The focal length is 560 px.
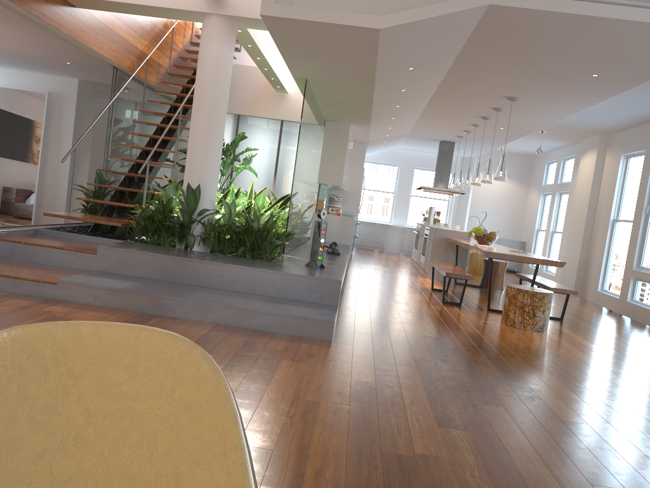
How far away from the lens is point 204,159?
5317 millimetres

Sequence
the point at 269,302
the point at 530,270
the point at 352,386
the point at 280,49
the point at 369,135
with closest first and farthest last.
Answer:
the point at 352,386 < the point at 269,302 < the point at 280,49 < the point at 369,135 < the point at 530,270

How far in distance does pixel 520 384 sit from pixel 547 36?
272cm

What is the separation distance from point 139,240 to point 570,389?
4.08 meters

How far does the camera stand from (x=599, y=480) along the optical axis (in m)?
2.35

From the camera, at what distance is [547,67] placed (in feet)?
17.4

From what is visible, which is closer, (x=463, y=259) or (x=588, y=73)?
(x=588, y=73)

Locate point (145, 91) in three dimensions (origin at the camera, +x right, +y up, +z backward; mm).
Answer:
(-2496, 2125, -7834)

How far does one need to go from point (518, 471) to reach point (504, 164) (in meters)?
4.99

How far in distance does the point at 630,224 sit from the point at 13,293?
790cm

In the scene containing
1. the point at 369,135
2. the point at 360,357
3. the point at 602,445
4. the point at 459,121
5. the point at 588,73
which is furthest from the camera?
the point at 369,135

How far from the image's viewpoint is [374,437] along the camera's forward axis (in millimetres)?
2472

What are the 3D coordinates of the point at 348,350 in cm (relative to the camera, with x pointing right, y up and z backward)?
(16, -74, -390)

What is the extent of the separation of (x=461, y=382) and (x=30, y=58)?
7.05 meters

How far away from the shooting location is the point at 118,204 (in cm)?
592

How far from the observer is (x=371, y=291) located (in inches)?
270

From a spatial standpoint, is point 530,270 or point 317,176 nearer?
point 317,176

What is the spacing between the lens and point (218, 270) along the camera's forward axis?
4.72m

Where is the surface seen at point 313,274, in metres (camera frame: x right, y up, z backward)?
(-0.10, -0.26, -4.78)

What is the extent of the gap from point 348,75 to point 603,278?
18.5 feet

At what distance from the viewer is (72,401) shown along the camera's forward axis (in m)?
0.88

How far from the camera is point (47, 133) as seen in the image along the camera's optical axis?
8.68 metres
